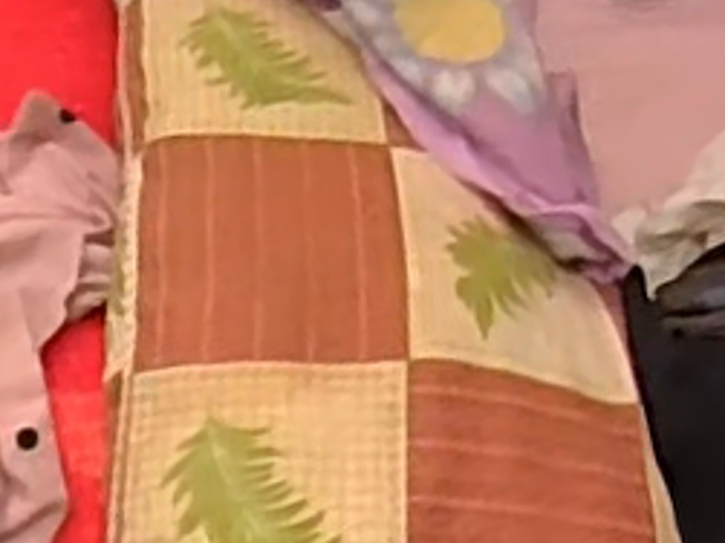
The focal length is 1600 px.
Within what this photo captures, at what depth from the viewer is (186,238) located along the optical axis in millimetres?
889

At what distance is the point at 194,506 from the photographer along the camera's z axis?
2.599ft

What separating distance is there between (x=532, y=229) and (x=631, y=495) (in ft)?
0.60

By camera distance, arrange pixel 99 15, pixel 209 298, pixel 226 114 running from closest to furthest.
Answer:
pixel 209 298 < pixel 226 114 < pixel 99 15

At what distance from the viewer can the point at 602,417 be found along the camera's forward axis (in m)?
0.88

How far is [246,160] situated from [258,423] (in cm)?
18.2

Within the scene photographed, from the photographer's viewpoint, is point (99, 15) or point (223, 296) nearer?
point (223, 296)

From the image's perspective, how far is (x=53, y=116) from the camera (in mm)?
1013

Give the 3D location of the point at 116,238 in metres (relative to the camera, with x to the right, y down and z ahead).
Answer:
(-0.140, -0.019, 0.923)

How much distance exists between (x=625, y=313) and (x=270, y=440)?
0.27 metres

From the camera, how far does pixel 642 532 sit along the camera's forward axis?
859 mm

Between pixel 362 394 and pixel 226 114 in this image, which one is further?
pixel 226 114

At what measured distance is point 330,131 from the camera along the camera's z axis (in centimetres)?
96.2

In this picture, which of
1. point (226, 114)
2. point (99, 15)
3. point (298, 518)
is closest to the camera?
point (298, 518)

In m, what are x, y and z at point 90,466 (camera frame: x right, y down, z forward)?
(-0.147, 0.106, 0.867)

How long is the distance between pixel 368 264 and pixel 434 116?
13.3cm

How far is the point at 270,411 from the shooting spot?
819 mm

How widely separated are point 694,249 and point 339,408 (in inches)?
18.47

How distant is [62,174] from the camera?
0.99 m

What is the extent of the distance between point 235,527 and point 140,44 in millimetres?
372

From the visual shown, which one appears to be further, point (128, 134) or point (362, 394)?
point (128, 134)

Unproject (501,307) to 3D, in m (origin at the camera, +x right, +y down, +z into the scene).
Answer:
(0.077, 0.020, 0.893)

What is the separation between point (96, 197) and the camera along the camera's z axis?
3.199ft
